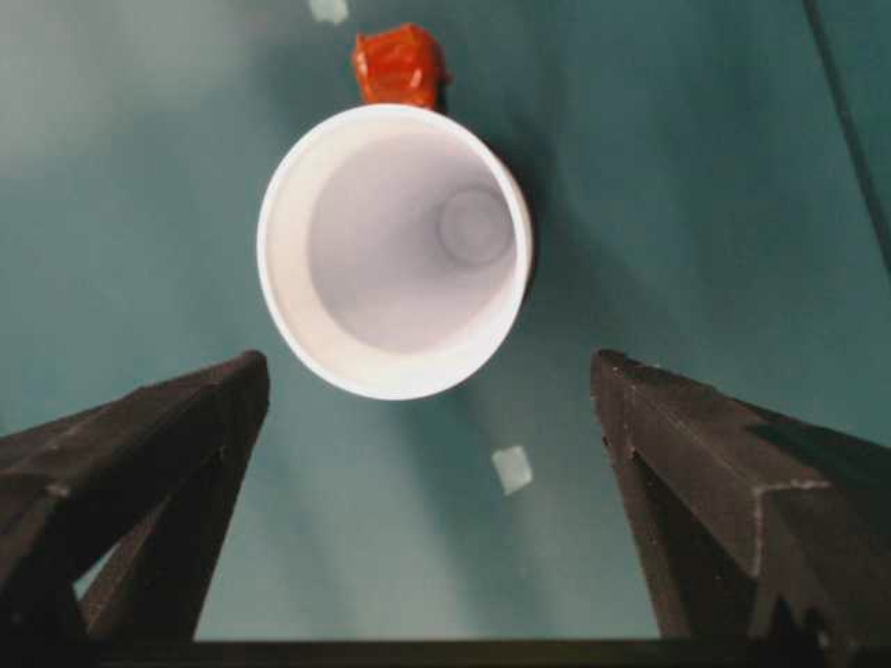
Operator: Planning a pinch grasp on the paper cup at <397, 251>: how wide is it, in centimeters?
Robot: roughly 7.9 centimeters
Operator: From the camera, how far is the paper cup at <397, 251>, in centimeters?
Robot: roughly 29.9 centimeters
